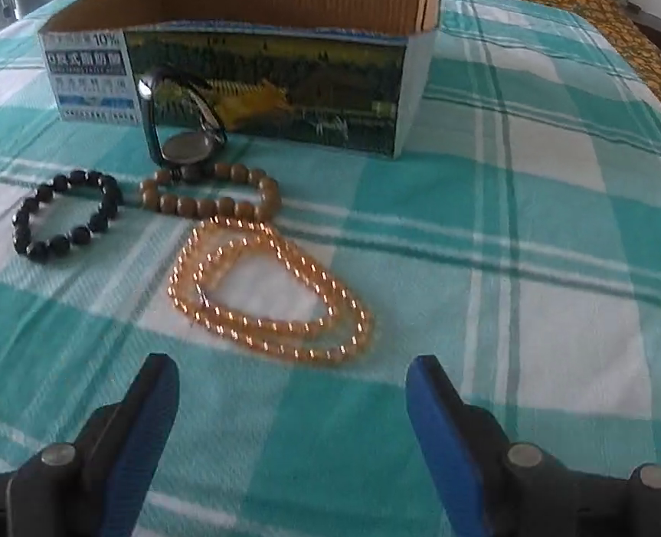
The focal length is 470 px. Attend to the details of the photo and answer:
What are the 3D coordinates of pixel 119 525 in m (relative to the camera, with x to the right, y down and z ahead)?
(-0.036, 0.046, 0.068)

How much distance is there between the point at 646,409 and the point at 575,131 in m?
0.25

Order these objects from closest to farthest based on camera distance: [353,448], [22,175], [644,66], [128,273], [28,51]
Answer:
[353,448]
[128,273]
[22,175]
[28,51]
[644,66]

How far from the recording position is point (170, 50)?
10.61 inches

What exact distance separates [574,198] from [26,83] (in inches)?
20.02

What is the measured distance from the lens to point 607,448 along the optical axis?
0.17 metres

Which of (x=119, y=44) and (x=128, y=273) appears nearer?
(x=128, y=273)

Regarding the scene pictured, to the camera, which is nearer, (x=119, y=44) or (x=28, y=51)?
(x=119, y=44)

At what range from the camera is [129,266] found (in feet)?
0.77

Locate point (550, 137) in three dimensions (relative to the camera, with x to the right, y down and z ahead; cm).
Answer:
(17.9, -10.2, 33.9)

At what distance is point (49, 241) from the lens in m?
0.23

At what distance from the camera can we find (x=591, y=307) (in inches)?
9.04

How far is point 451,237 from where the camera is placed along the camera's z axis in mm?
260

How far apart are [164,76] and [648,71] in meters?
1.63

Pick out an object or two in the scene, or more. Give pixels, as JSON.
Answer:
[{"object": "amber bead strand", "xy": [273, 293]}]

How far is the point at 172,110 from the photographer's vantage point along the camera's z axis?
30.9 centimetres

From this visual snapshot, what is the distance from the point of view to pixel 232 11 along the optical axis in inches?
16.99

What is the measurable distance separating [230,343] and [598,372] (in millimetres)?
179
